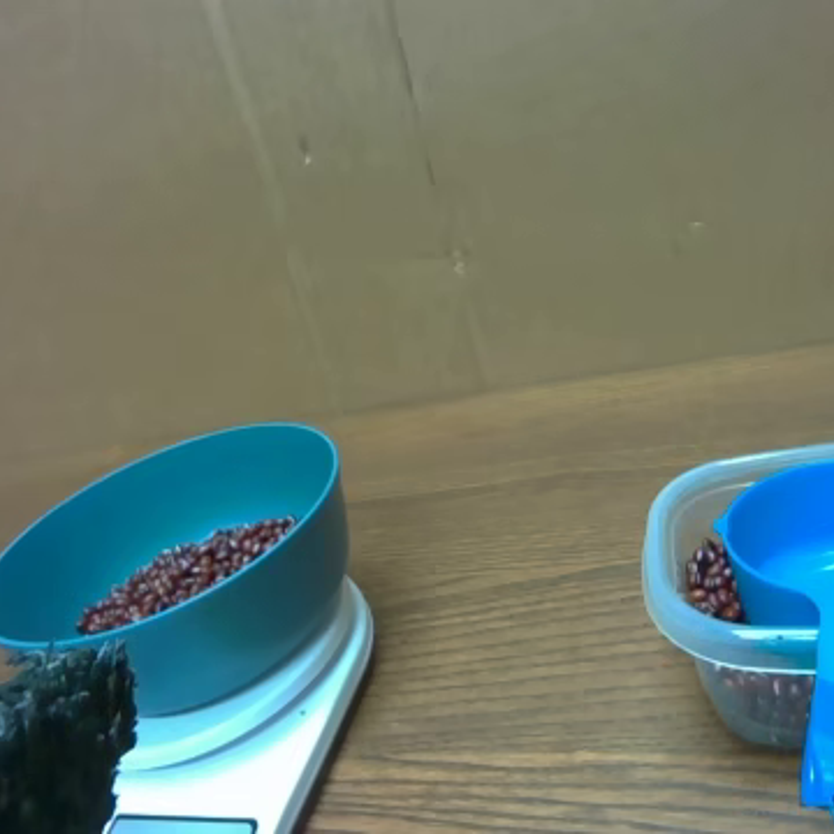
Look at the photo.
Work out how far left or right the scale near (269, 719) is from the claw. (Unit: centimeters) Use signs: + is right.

-10.0

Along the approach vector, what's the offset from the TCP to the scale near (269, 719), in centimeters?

16.2

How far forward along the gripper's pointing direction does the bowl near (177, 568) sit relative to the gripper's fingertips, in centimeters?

24.8

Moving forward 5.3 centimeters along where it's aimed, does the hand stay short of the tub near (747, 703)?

yes

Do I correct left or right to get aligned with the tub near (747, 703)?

right

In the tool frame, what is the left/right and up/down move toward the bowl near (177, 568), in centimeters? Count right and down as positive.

-17.2, 16.5

